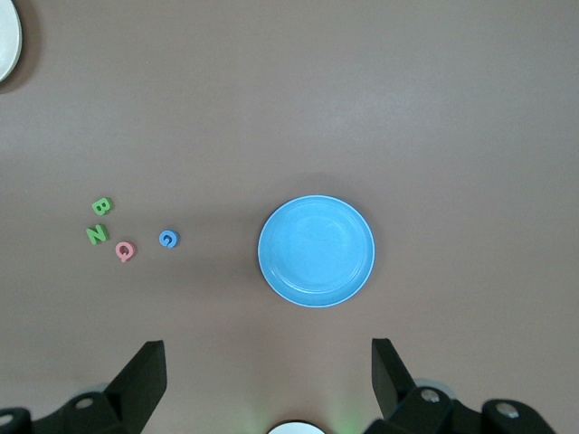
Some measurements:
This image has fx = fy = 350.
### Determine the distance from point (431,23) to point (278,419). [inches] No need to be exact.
My estimate is 30 inches.

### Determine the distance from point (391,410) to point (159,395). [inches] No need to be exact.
My estimate is 4 inches.

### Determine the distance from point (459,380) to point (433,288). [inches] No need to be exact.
My estimate is 7 inches.

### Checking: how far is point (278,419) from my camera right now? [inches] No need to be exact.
Looks like 27 inches.

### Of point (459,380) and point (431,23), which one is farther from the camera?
I'd go with point (459,380).

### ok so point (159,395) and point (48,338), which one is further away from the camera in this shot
It's point (48,338).

